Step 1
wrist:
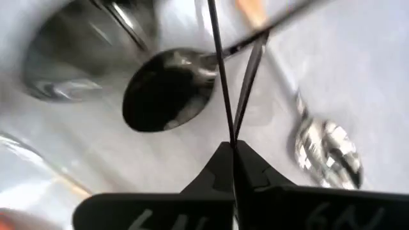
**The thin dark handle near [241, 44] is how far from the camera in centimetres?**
Approximately 12.1cm.

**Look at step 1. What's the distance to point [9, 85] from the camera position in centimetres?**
Approximately 11.5cm.

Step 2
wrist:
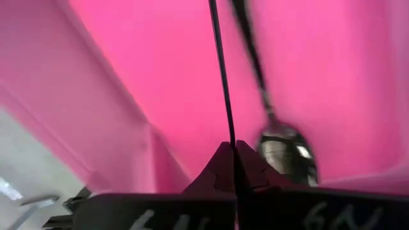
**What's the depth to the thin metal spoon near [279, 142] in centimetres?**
Approximately 14.9cm.

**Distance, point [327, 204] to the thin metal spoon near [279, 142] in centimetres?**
Approximately 11.9cm.

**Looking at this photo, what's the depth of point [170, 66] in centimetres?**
Approximately 14.1cm.

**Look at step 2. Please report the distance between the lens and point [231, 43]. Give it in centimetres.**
Approximately 12.4cm.

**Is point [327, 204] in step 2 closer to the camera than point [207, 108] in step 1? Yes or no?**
Yes.

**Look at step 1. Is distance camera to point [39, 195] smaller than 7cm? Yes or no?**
No.

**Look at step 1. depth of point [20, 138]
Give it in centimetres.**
Approximately 12.4cm.

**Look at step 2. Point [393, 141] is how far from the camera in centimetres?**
Approximately 13.7cm.

